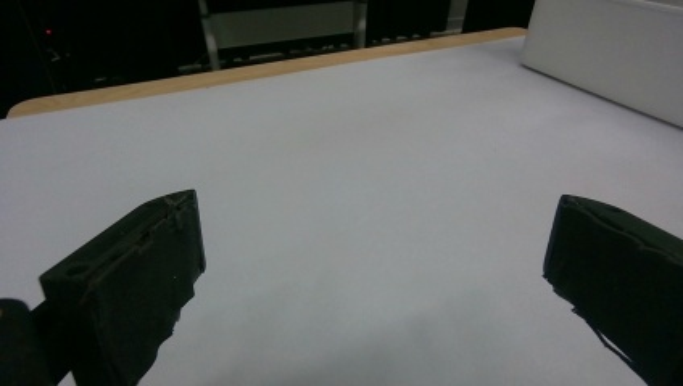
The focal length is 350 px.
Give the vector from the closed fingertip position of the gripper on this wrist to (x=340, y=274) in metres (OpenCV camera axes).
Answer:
(-0.010, 0.038, 0.083)

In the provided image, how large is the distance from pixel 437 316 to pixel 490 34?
0.591 metres

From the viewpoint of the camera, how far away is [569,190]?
25.8 centimetres

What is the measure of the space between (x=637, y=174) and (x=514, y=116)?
4.42 inches

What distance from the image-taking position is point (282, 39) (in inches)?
67.10

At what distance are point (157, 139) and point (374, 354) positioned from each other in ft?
0.831

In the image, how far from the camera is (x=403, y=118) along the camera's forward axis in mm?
337

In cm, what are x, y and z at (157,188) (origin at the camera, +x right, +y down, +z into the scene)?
(-13.2, -0.4, 25.0)

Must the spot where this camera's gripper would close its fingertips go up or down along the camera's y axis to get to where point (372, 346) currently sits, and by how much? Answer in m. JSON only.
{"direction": "down", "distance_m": 0.065}

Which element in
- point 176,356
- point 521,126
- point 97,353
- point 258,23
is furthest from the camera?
point 258,23

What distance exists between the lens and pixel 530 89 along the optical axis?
15.70 inches

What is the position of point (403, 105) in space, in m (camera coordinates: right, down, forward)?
(0.063, -0.091, 0.359)

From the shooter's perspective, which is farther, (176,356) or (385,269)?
(385,269)

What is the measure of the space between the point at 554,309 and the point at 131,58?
6.166 feet

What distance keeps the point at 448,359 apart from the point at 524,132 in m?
0.241

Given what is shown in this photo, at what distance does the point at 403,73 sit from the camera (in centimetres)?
42.4

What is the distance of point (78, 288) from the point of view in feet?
0.179

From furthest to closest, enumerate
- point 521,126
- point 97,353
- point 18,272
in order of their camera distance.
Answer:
point 521,126 > point 18,272 > point 97,353

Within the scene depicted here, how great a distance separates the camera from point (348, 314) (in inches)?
7.01

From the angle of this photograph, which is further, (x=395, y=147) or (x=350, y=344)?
(x=395, y=147)

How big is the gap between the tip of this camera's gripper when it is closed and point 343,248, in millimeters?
101

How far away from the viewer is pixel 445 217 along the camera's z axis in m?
0.234

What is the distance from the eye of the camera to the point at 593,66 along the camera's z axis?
37.6 centimetres

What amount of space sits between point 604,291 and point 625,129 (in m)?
0.346

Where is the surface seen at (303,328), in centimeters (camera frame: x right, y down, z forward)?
(-1.9, 6.6, 17.1)

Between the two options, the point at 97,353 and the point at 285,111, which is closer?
the point at 97,353

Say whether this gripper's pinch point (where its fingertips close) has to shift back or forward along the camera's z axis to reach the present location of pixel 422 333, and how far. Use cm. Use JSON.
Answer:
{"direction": "forward", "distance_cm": 5.7}
